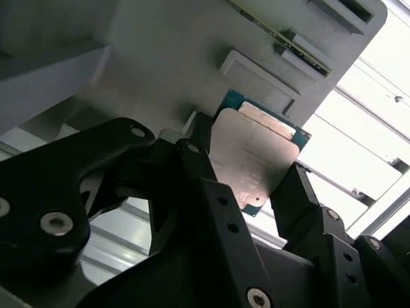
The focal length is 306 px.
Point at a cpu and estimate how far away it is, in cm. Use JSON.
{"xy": [254, 149], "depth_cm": 14.0}
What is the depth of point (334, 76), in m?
0.209
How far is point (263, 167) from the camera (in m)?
0.144
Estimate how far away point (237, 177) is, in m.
0.146
